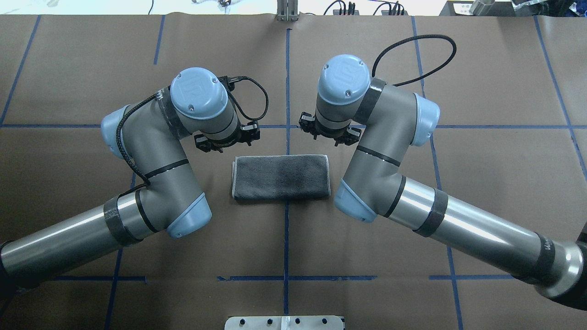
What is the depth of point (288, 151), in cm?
86.6
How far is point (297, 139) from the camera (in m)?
0.885
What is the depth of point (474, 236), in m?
0.476
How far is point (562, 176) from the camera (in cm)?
85.6
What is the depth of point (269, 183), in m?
0.829
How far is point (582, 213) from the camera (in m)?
0.820
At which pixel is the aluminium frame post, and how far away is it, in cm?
(287, 10), 98.9 cm
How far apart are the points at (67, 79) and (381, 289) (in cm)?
104.4
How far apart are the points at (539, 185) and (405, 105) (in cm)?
61.6
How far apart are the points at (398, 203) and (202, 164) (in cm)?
55.0
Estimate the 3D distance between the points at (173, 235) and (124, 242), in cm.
7.1
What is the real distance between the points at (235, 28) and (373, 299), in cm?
88.2
